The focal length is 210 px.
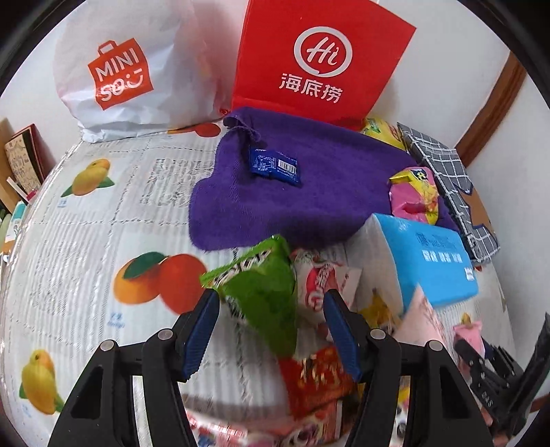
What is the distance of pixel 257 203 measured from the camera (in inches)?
6.42

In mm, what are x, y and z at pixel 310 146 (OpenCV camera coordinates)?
(60, -141, 296)

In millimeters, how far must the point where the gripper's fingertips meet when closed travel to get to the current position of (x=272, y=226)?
58

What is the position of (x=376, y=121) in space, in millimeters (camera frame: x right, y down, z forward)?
(218, -242, 345)

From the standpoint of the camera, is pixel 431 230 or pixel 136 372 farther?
pixel 431 230

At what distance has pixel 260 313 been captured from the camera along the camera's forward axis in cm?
10.6

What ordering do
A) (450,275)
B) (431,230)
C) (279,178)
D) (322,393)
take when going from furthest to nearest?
(279,178)
(431,230)
(450,275)
(322,393)

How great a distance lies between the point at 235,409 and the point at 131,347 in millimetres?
90

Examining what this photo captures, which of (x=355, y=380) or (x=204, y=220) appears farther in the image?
(x=204, y=220)

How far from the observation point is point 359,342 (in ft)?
0.228

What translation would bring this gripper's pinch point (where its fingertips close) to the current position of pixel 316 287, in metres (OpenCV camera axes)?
(0.033, 0.001, 0.019)

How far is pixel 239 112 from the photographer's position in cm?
24.9

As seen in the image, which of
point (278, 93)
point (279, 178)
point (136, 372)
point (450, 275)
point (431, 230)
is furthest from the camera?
point (278, 93)

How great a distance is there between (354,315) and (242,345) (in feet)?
0.285

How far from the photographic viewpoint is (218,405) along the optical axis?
0.351ft

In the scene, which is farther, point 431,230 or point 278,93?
point 278,93

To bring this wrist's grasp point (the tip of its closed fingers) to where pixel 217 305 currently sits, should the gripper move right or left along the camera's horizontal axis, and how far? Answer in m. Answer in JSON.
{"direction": "left", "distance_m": 0.029}

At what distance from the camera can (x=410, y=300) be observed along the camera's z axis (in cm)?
12.1

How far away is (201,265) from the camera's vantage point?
16.3cm

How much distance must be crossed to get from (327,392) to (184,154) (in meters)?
0.282

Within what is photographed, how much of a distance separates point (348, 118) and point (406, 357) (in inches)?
13.59

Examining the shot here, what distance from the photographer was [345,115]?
287 mm

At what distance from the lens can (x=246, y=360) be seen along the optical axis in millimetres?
131

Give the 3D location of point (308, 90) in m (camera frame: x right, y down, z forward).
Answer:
(0.055, -0.221, 0.255)

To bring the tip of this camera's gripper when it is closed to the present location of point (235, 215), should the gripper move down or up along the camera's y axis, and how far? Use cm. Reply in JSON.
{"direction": "up", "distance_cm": 5.3}

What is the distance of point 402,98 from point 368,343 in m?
0.526

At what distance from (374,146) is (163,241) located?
0.362m
